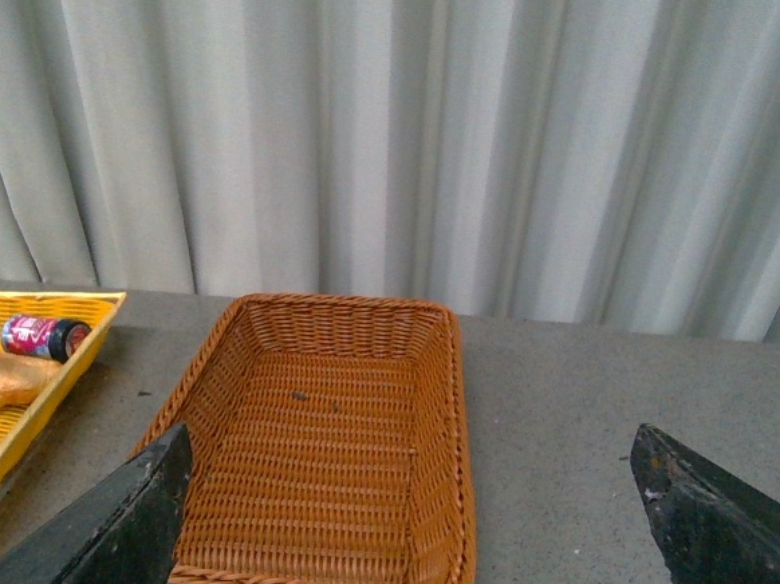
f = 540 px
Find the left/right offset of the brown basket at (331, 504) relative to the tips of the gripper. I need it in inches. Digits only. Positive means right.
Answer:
-1.1
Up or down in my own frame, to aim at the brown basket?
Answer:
down
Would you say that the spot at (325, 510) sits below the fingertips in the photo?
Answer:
yes
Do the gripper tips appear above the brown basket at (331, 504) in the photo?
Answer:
yes
